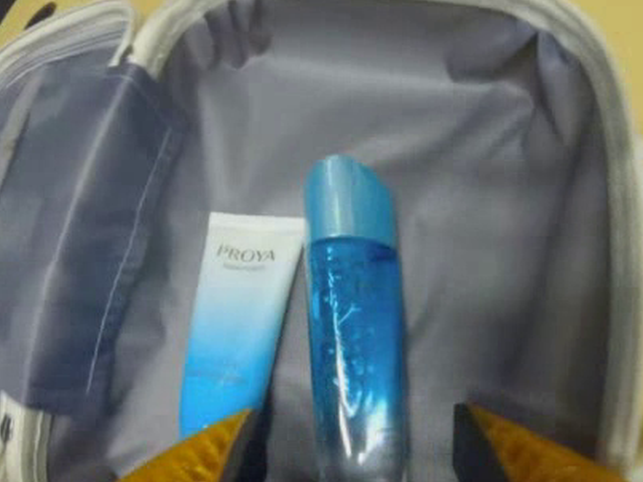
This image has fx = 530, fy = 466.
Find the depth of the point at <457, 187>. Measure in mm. 207 millimeters.
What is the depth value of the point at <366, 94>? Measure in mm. 230 millimeters.
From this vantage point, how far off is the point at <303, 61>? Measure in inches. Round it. 9 inches.
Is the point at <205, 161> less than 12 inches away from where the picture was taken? Yes.
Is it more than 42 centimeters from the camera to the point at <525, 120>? No.
